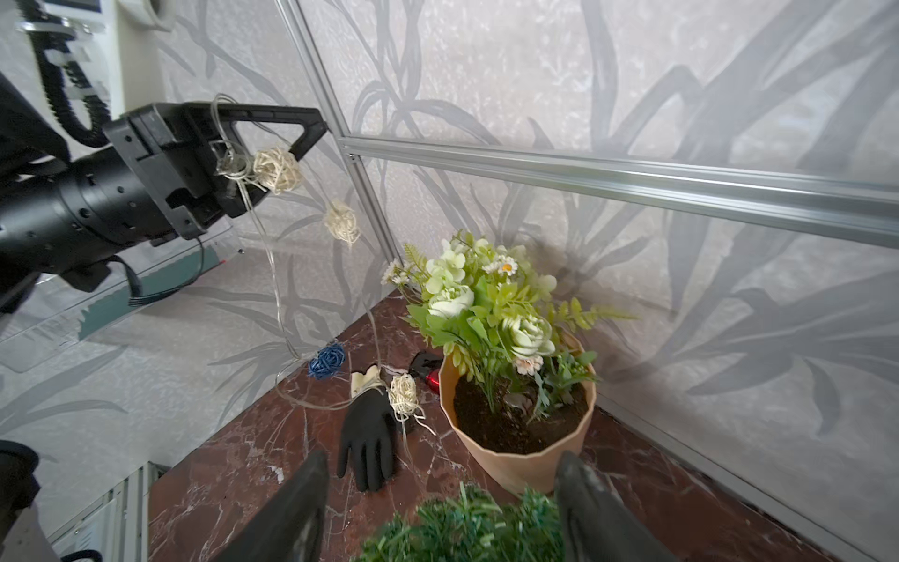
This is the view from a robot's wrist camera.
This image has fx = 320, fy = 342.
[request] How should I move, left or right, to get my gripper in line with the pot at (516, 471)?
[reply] right
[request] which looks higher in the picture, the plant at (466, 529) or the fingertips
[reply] the fingertips
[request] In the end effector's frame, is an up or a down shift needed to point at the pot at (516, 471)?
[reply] down
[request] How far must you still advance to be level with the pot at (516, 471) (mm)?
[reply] 177 millimeters
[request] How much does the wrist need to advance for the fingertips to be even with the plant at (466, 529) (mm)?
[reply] 53 millimeters
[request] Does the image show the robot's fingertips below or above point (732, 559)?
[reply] above
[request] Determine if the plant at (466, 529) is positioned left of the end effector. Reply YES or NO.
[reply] NO
